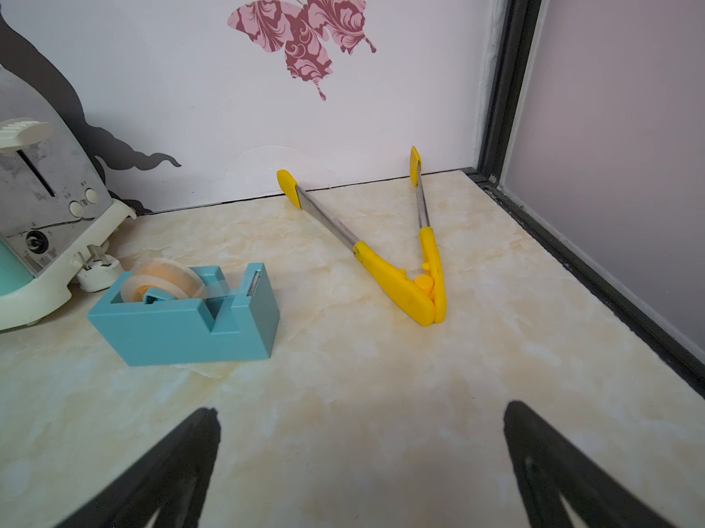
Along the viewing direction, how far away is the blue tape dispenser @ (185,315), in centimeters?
21.3cm
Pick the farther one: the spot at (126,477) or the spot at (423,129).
the spot at (423,129)
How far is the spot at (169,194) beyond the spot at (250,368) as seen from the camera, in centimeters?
23.1cm
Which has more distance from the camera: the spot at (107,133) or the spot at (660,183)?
the spot at (107,133)
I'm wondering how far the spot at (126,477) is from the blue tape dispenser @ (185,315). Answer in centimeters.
15.3cm
